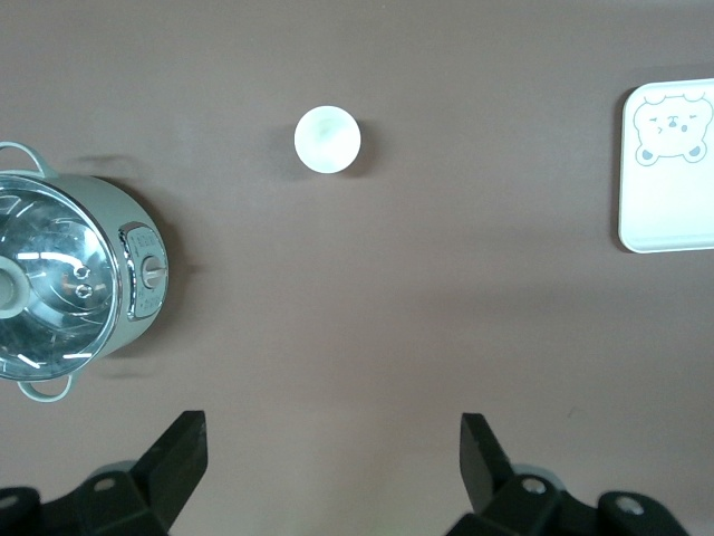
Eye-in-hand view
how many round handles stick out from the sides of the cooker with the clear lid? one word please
two
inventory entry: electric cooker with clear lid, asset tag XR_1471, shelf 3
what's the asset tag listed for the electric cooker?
the asset tag is XR_1471.
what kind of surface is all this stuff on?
a plain greyish-beige surface
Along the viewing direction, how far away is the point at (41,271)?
538 mm
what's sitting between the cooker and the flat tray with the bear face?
a small round white object is between them.
